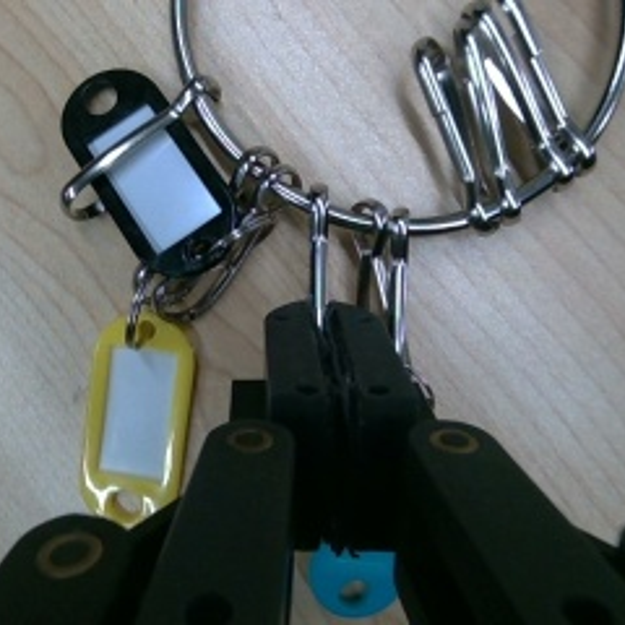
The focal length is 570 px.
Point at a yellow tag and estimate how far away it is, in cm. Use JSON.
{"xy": [141, 378], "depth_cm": 11.9}
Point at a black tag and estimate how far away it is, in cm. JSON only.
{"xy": [165, 196], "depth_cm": 10.8}
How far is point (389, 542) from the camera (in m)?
0.081
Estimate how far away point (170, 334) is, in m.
0.118
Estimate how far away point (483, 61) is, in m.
0.111
